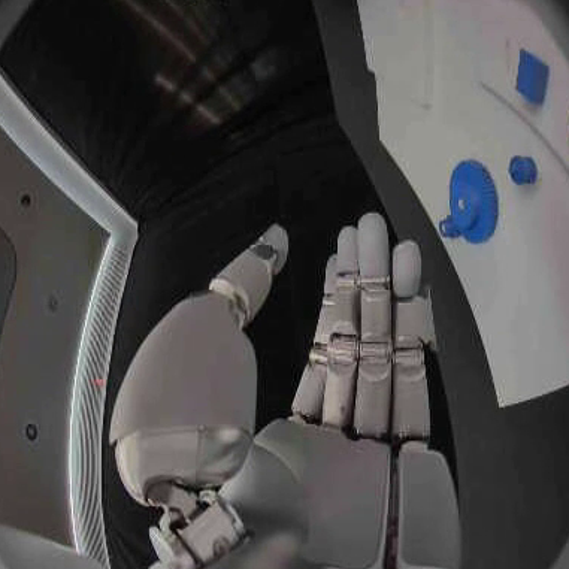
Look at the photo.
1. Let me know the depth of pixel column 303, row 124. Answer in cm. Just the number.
112.8
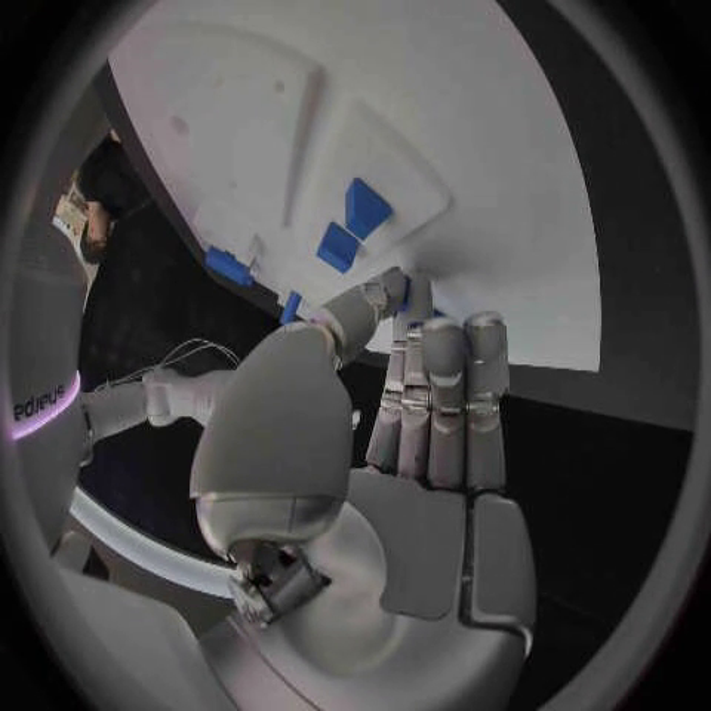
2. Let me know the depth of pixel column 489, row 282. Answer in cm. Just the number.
10.4
